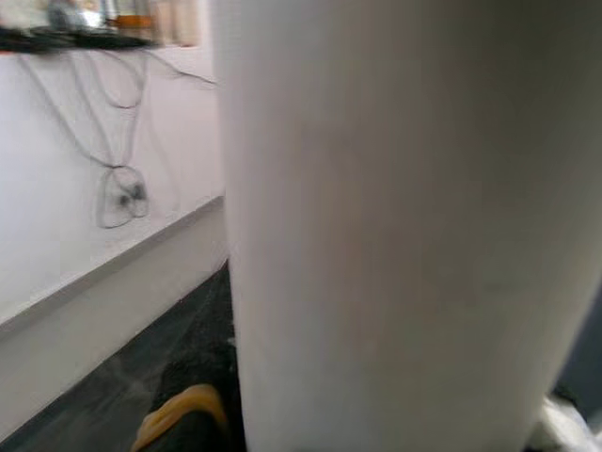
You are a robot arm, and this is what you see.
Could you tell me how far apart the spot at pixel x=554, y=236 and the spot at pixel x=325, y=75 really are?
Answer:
3.2 cm
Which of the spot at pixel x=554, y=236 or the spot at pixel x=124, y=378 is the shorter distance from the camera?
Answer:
The spot at pixel x=554, y=236
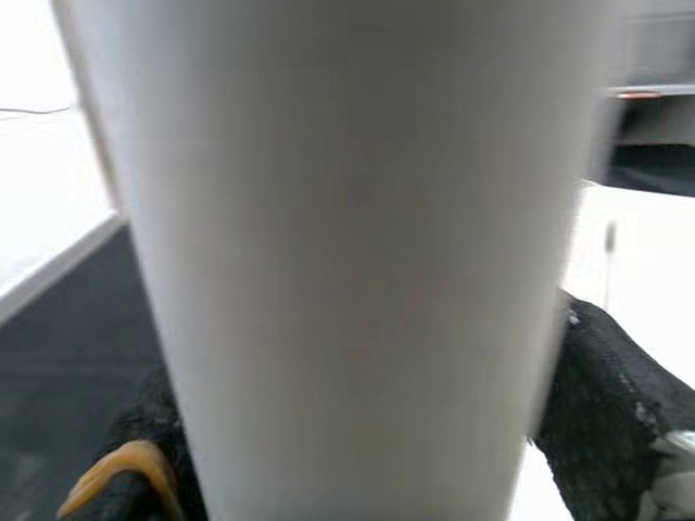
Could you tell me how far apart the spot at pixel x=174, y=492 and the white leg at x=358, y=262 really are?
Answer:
4.2 cm
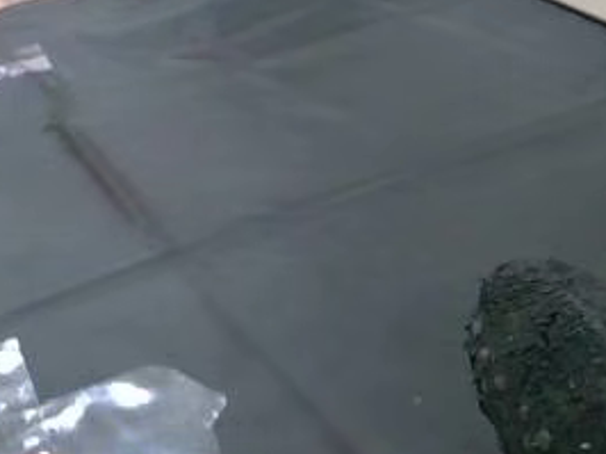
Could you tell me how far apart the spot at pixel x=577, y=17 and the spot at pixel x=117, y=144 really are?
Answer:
26.4 cm
